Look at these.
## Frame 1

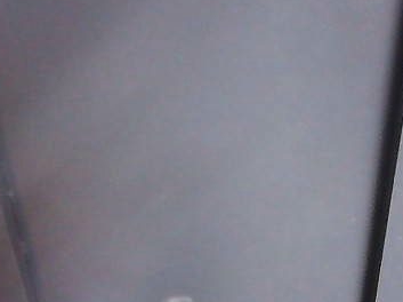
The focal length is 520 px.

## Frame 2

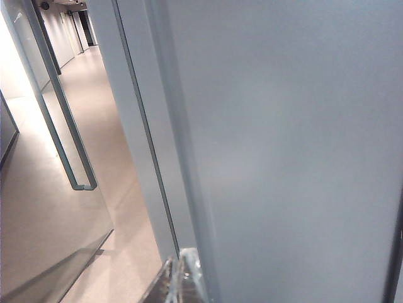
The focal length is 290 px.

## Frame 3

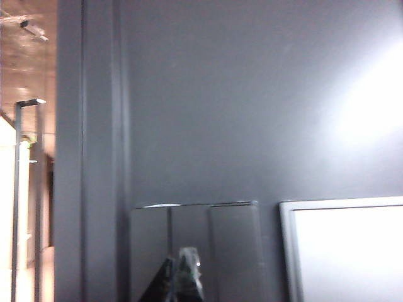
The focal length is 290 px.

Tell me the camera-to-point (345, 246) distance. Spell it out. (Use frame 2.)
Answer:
Two hundred ninety-three millimetres
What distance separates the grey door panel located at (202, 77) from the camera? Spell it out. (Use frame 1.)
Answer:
Two hundred forty-eight millimetres
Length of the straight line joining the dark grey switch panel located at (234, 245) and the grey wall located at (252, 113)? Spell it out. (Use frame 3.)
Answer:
Ninety-seven millimetres
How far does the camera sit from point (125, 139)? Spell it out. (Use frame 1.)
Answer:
Two hundred sixty-five millimetres
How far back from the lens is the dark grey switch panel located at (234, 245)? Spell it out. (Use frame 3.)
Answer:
One hundred eighty-three millimetres
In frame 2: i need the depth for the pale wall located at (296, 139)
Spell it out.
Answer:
Two hundred fifty-one millimetres
